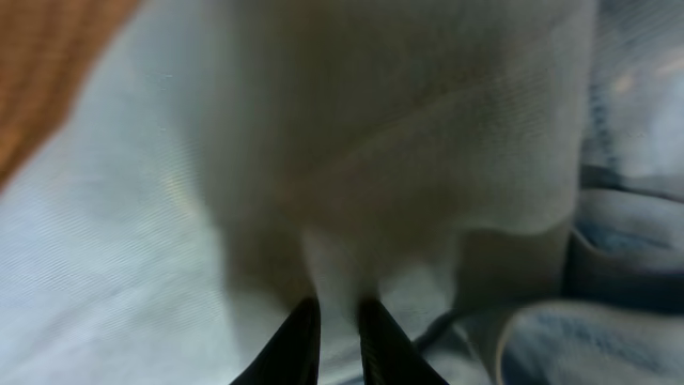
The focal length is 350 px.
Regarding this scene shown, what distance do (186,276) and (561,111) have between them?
107 millimetres

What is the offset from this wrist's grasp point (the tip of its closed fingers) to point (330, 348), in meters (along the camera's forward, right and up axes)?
(0.017, -0.002, -0.016)

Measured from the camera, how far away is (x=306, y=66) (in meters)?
0.071

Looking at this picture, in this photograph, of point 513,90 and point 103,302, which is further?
point 103,302

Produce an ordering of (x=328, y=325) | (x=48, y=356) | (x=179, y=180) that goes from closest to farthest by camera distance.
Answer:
(x=179, y=180)
(x=328, y=325)
(x=48, y=356)

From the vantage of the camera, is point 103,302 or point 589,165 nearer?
point 589,165

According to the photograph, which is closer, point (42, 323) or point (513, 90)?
point (513, 90)

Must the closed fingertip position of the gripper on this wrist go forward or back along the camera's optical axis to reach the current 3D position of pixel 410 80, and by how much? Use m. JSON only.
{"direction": "back", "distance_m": 0.024}

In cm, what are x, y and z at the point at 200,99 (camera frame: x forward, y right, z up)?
(7.6, -3.0, 2.0)

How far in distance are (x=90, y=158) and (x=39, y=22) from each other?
30 millimetres

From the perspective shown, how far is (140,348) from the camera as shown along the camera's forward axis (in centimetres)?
12.6

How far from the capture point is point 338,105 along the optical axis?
74mm

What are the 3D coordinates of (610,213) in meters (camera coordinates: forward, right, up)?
(0.081, 0.064, -0.005)

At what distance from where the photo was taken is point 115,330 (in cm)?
12.2

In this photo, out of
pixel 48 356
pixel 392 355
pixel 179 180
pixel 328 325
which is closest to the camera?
pixel 392 355

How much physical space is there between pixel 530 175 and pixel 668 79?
3.0 centimetres

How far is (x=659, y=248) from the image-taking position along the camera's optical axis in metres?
0.082

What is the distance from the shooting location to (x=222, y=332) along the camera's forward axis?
0.383 feet

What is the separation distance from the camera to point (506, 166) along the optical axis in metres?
0.078

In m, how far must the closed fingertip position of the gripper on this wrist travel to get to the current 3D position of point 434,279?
0.029

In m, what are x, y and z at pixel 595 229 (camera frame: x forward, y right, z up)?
(0.084, 0.063, -0.009)

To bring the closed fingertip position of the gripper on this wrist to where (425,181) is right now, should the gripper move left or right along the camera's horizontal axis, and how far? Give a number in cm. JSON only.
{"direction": "right", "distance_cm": 2.1}

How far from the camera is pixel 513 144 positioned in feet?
0.247

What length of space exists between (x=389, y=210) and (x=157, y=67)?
6.1cm

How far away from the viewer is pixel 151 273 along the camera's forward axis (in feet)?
0.345

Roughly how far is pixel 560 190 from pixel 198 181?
8.7 cm
